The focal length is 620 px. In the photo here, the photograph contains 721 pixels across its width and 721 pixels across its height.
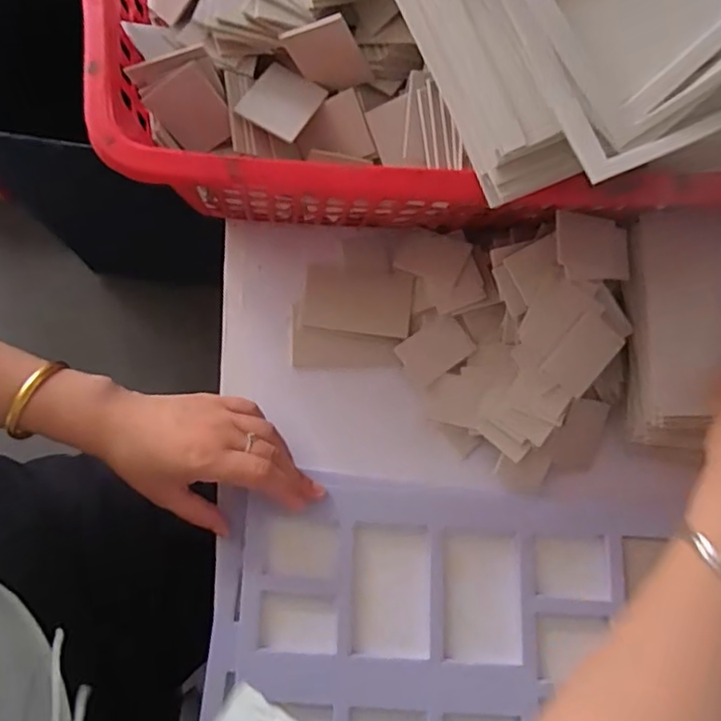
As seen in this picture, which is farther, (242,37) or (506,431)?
(506,431)

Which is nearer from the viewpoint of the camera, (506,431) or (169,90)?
(169,90)

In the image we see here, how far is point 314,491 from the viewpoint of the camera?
456 millimetres

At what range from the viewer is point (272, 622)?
1.458ft

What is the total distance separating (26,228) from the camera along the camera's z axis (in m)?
1.24

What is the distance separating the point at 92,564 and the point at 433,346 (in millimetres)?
327

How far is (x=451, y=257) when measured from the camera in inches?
19.47

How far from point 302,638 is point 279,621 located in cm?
2.0

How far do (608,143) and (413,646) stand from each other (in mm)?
348

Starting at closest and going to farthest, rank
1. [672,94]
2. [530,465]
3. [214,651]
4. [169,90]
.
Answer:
[672,94] → [169,90] → [214,651] → [530,465]

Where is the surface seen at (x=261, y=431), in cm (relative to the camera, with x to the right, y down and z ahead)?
(-7.2, 5.1, 44.0)

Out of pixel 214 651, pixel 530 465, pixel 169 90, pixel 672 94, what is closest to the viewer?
pixel 672 94

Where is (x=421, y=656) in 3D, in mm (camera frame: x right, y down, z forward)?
(41, 207, 449)

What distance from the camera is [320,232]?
0.51 m

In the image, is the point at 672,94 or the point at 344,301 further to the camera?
the point at 344,301

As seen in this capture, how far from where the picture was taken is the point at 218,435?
0.42 metres

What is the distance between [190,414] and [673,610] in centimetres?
30.4

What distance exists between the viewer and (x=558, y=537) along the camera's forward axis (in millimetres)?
475

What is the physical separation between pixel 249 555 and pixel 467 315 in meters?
0.24

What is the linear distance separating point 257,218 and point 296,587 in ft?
0.93

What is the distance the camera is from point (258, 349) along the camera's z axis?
1.626 ft

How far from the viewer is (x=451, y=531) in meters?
0.47

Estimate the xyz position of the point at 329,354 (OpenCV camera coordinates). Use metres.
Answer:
(-0.026, -0.006, 0.500)
